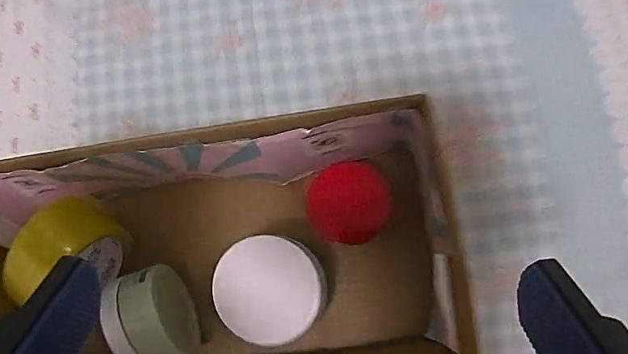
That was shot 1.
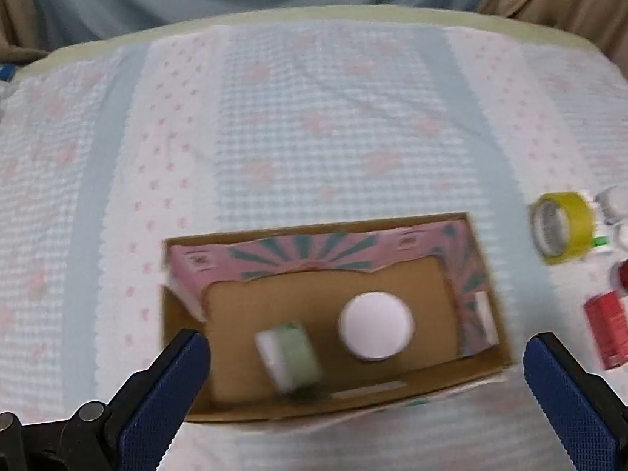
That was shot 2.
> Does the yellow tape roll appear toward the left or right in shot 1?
left
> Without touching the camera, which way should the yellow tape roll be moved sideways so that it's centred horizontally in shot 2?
left
